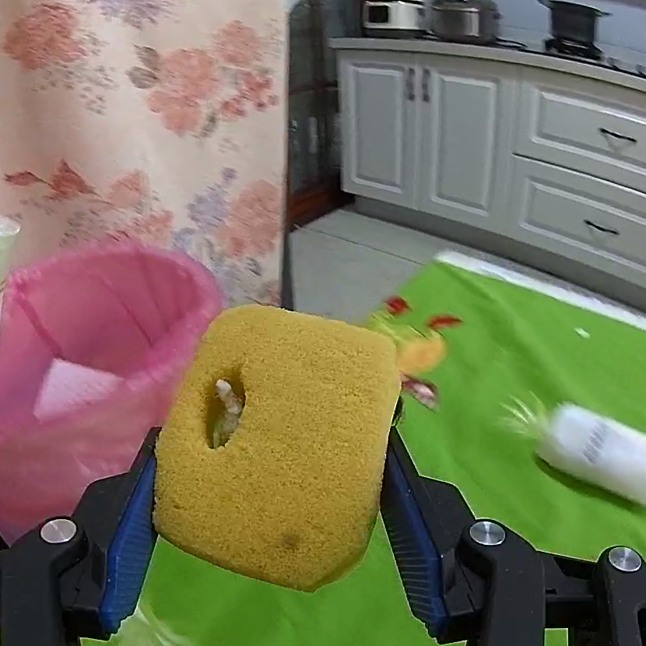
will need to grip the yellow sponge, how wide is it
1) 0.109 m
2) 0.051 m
2
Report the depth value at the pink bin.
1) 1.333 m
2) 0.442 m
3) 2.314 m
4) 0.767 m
2
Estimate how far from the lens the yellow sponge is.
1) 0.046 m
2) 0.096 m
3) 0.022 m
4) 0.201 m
2
